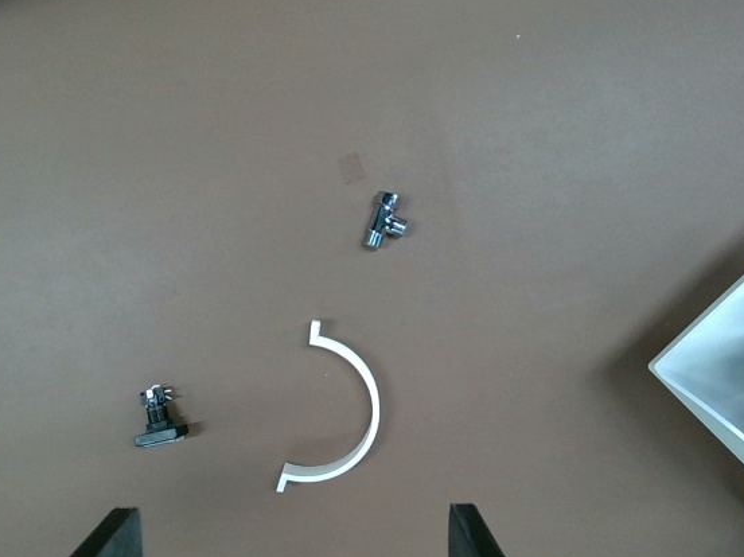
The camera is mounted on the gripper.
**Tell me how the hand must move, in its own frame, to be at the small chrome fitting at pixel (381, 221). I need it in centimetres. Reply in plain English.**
Looks like 6.2 centimetres to the right, 13.2 centimetres up and 39.0 centimetres forward.

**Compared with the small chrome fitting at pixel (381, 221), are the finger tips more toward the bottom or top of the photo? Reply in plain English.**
The finger tips are nearer the bottom of the photo than the small chrome fitting at pixel (381, 221).

